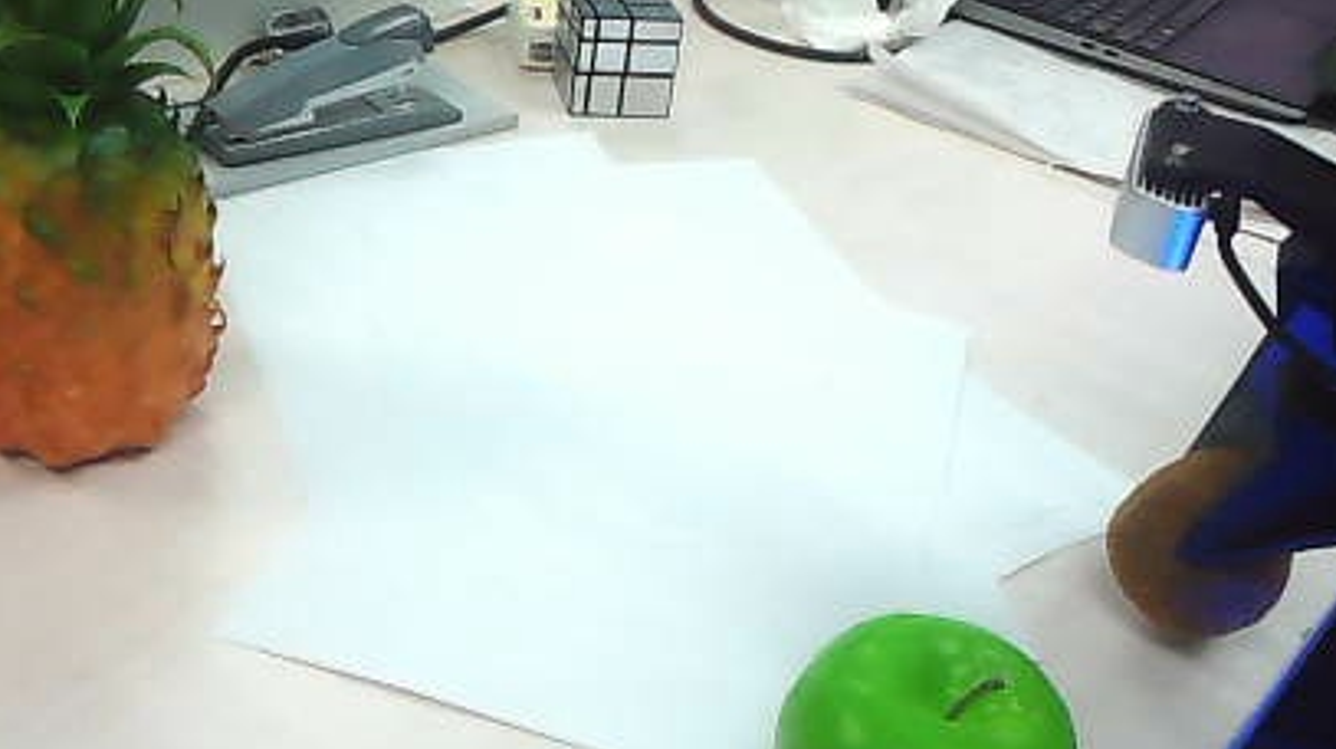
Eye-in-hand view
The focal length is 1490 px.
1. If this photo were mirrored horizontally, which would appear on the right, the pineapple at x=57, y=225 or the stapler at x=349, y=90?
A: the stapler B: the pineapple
B: the pineapple
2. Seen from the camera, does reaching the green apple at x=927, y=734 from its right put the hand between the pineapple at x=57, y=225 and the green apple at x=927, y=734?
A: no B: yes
A: no
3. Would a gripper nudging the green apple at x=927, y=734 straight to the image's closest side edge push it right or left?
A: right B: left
A: right
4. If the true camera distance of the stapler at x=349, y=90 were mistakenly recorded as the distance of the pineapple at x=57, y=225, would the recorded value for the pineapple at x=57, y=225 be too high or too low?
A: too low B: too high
B: too high
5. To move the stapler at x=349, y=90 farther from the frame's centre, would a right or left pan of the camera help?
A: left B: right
B: right
